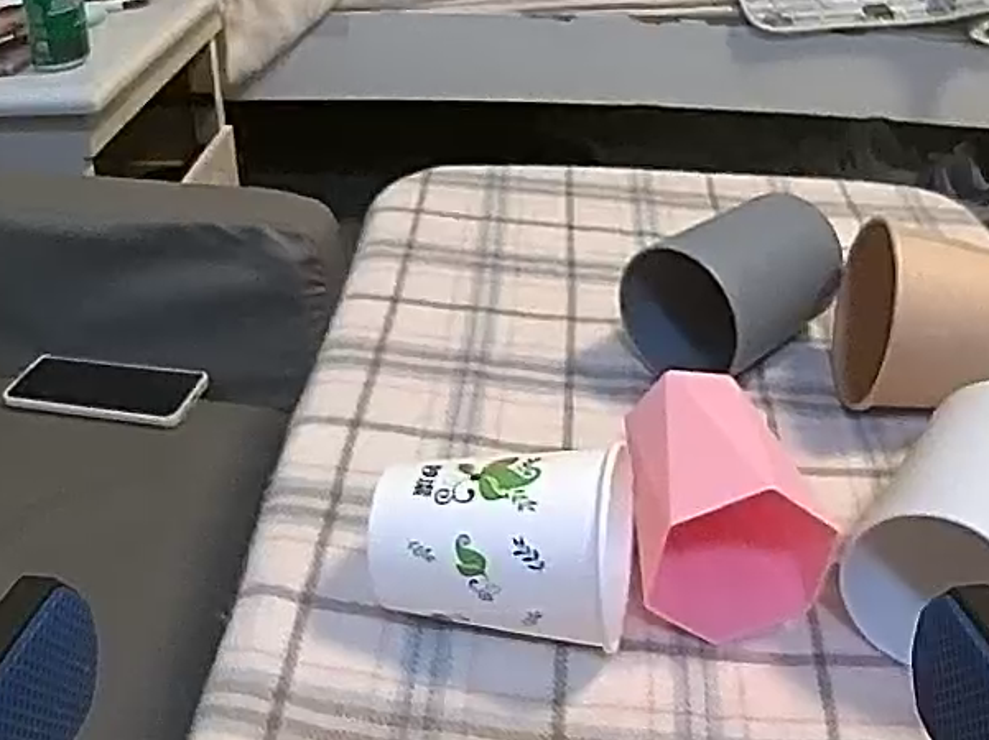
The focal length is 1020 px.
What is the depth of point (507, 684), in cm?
32.6
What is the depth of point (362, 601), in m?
0.36
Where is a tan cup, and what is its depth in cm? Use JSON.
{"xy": [951, 314], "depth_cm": 40.7}
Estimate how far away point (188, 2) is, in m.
1.20
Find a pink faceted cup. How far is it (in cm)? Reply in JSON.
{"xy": [729, 512], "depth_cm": 32.0}
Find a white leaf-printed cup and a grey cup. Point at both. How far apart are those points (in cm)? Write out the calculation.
White leaf-printed cup: pixel (499, 545), depth: about 31.4 cm
Grey cup: pixel (729, 282), depth: about 43.3 cm
Gap across the image: about 13.1 cm
Depth gap = 43.3 - 31.4 = 11.9 cm
Distance = sqrt(gap across the image^2 + depth gap^2) = sqrt(13.1^2 + 11.9^2) = 17.7 cm
